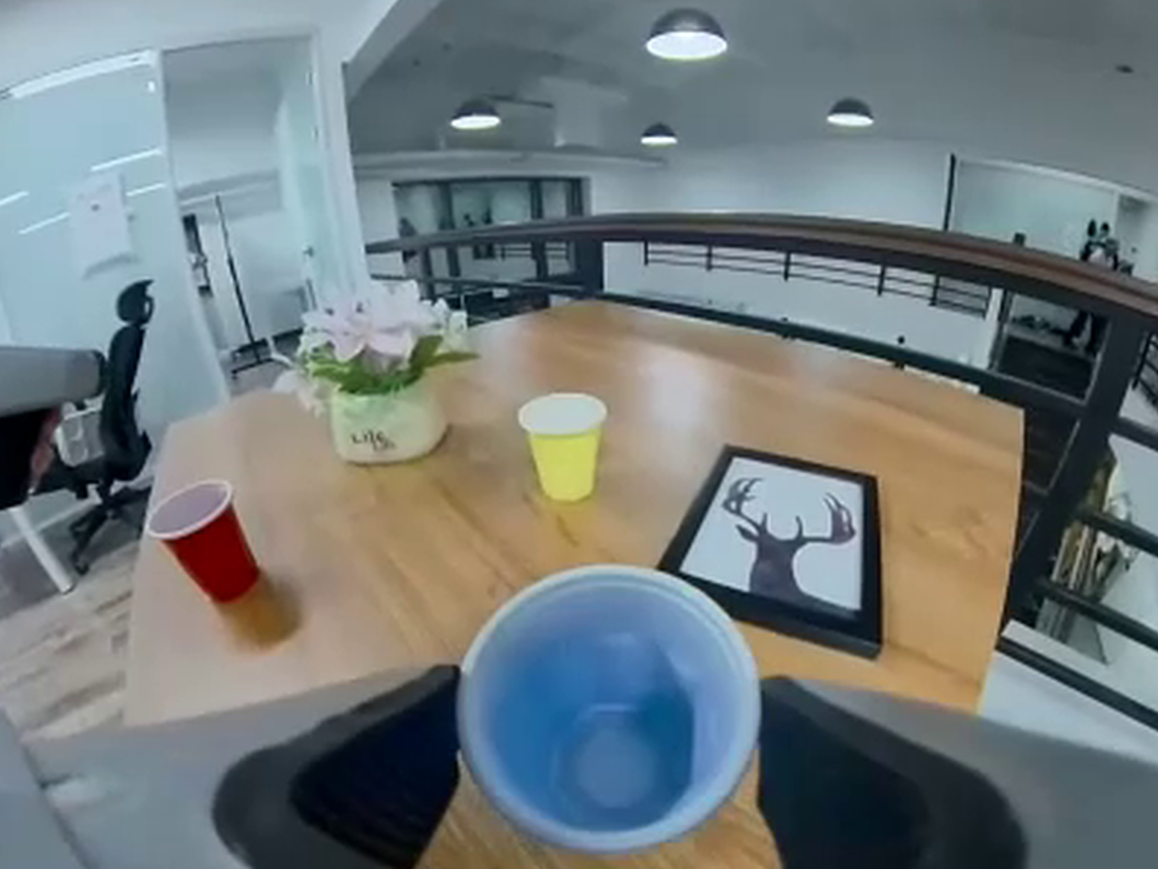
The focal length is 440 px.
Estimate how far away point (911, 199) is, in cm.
404.0
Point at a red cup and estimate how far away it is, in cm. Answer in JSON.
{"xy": [191, 535], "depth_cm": 24.1}
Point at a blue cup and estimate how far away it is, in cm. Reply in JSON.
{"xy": [611, 689], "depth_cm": 10.9}
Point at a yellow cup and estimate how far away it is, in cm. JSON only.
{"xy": [561, 424], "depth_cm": 36.8}
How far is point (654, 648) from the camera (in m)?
0.106
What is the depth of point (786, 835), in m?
0.069
